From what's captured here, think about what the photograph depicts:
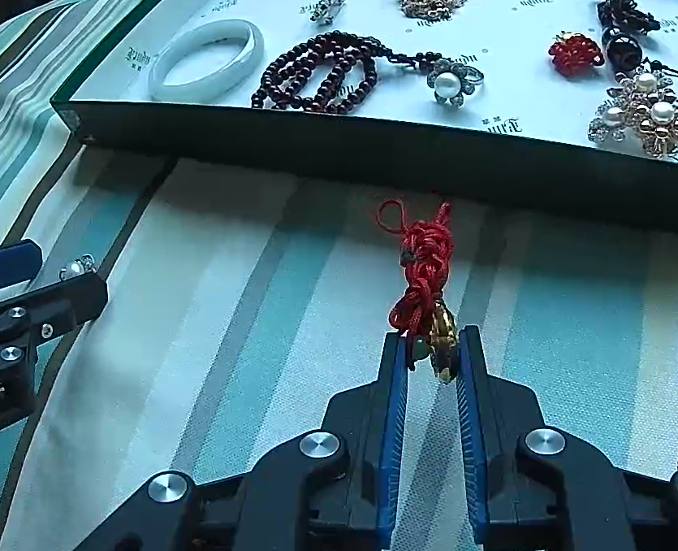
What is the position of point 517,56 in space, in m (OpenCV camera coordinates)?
(0.082, -0.103, 0.205)

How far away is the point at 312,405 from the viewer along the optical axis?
0.151 meters

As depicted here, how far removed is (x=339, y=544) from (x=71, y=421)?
14.6 centimetres

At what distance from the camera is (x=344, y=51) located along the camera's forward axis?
8.86 inches

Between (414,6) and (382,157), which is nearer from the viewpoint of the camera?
(382,157)

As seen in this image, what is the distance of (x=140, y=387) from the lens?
16.8 centimetres

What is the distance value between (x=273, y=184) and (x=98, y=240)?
0.089 meters

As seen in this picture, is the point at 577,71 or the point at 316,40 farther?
the point at 316,40

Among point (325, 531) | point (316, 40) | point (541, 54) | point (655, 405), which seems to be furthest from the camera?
point (316, 40)

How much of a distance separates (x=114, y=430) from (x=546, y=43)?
0.252 meters

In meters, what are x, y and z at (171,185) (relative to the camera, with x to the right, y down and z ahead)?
(-0.077, -0.039, 0.216)

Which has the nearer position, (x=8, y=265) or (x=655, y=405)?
(x=655, y=405)

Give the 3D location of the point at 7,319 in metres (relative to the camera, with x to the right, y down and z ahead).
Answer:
(-0.108, 0.017, 0.135)

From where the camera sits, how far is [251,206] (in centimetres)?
19.7

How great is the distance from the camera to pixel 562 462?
0.068 meters

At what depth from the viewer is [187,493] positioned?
70mm

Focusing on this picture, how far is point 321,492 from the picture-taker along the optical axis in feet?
0.241

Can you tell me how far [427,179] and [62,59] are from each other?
0.336 metres

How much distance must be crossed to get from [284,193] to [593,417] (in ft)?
0.455

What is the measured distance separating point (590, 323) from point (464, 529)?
0.074 metres

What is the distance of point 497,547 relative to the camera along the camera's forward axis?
0.065 m

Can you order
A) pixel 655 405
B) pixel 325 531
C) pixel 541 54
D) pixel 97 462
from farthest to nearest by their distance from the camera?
pixel 541 54 > pixel 97 462 > pixel 655 405 > pixel 325 531

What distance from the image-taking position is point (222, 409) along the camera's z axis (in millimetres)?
157
